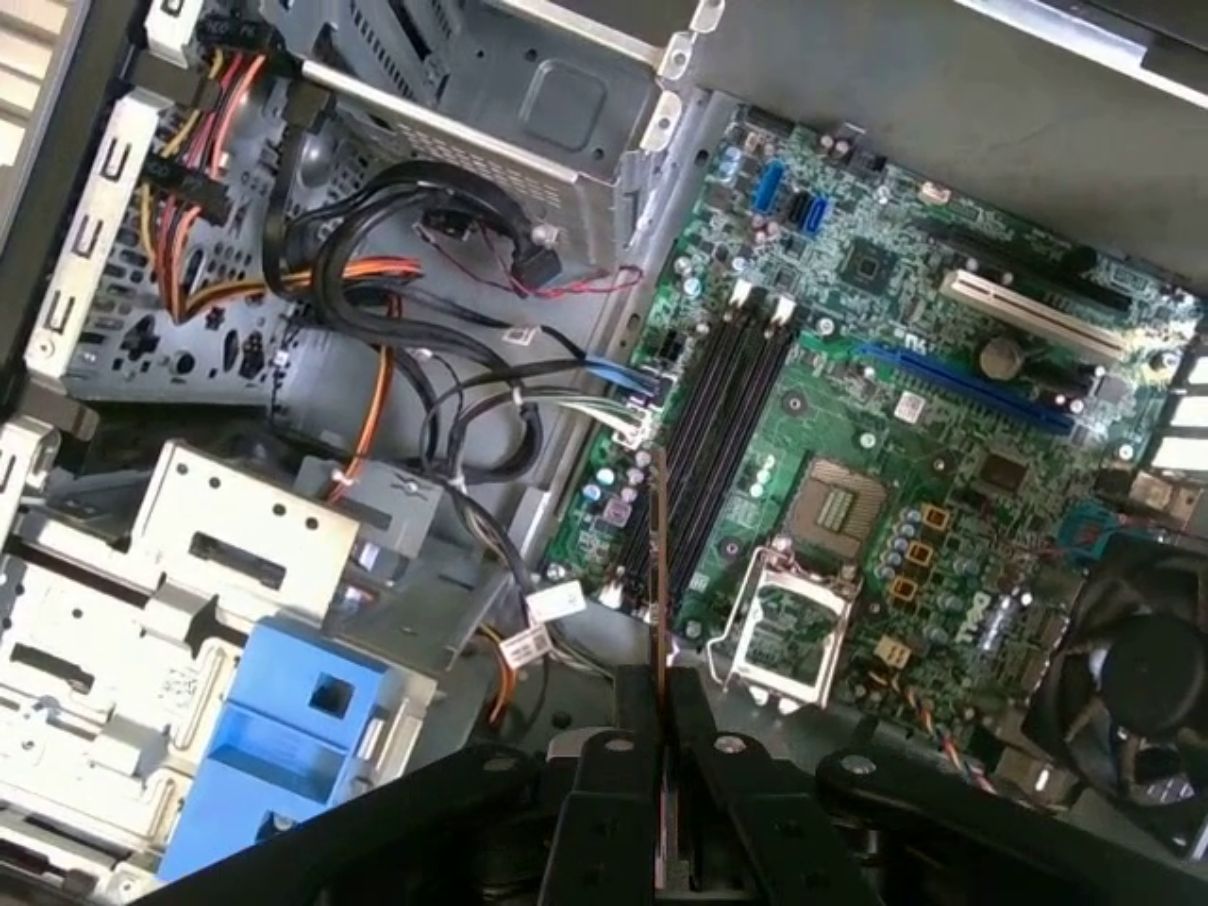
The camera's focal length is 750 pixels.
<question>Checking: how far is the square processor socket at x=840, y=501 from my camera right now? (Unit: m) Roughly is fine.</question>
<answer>Roughly 0.36 metres.</answer>
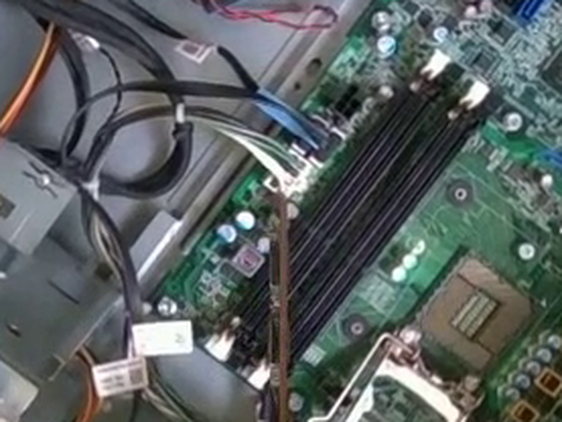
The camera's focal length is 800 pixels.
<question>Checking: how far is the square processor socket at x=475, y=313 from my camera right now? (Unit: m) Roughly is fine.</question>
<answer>Roughly 0.36 metres.</answer>
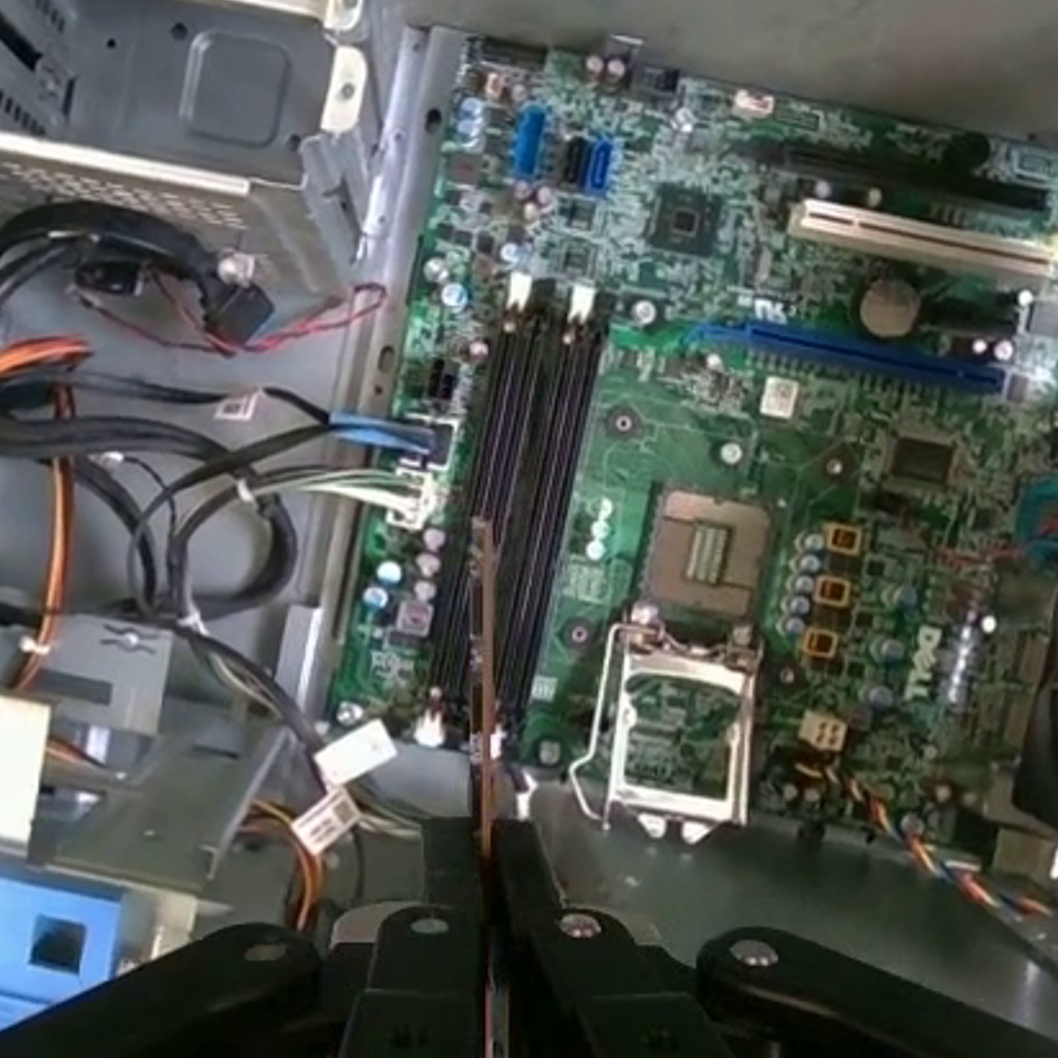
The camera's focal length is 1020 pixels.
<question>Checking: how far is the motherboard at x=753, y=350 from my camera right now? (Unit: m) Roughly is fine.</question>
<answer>Roughly 0.35 metres.</answer>
